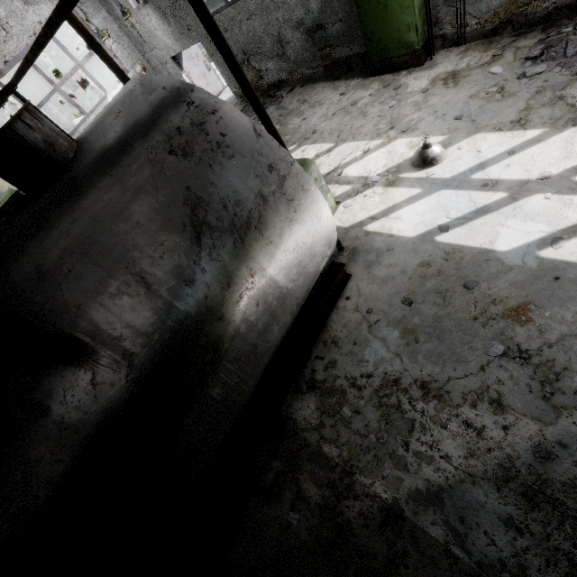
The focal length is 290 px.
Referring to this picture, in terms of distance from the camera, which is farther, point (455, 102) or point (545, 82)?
point (455, 102)

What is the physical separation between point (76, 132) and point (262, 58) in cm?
827

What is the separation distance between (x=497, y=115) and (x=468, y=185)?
1660 mm

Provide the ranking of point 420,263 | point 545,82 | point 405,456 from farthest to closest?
point 545,82 > point 420,263 > point 405,456

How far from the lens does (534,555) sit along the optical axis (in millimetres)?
2646

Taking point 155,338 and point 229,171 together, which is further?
point 229,171

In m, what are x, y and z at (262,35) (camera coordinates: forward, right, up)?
(9.05, -0.81, 7.93)

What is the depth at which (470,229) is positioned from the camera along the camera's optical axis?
4.45 meters

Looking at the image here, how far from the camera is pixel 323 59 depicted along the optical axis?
8.73 meters

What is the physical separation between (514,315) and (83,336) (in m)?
4.68

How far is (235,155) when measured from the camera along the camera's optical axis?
2.79 metres

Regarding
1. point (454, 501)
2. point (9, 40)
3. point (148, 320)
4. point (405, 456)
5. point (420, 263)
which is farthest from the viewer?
point (9, 40)

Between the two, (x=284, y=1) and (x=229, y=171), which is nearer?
(x=229, y=171)

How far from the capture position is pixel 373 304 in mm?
4625

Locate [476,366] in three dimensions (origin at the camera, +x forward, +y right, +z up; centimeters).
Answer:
(356, 232, -96)

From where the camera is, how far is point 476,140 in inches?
205

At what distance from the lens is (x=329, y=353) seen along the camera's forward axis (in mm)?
4578

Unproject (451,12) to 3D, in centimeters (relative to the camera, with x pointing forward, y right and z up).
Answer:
(632, 357, 606)

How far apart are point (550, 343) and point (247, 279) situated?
3.53m

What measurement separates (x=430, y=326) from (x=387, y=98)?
6.06m

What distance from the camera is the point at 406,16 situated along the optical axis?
6.41 meters

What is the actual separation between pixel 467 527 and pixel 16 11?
699 inches

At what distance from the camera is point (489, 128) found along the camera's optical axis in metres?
5.20
